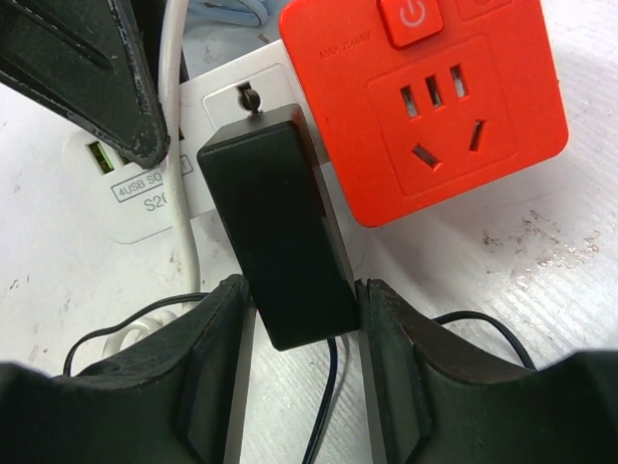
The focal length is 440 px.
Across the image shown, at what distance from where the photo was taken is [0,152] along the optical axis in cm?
37.5

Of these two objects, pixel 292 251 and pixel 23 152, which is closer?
pixel 292 251

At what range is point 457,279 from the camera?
167mm

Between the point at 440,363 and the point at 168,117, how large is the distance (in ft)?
0.419

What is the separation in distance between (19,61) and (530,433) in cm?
17.4

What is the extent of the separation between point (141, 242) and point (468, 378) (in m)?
0.227

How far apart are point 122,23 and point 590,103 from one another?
0.171 metres

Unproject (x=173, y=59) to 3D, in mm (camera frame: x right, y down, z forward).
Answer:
(-48, -61, 154)

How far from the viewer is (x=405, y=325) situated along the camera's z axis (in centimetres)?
9.6

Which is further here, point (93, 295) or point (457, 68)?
point (93, 295)

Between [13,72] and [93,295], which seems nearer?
[13,72]

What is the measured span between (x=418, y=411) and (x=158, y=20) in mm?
162

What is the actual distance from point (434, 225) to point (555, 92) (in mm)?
71

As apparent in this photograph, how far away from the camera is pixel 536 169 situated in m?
0.165

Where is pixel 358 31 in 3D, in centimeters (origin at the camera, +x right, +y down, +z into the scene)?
(1.4, -5.4, 11.8)

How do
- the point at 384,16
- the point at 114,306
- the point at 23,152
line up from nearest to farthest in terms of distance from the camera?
the point at 384,16 < the point at 114,306 < the point at 23,152

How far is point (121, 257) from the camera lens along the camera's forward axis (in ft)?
0.854

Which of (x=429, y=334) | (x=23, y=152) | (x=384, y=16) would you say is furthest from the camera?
(x=23, y=152)

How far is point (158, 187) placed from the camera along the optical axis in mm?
167

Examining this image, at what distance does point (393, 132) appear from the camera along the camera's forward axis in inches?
4.98

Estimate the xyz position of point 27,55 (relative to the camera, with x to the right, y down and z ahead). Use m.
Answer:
(-0.093, -0.059, 0.144)

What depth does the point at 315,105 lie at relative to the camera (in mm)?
127

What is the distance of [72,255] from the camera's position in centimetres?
28.3
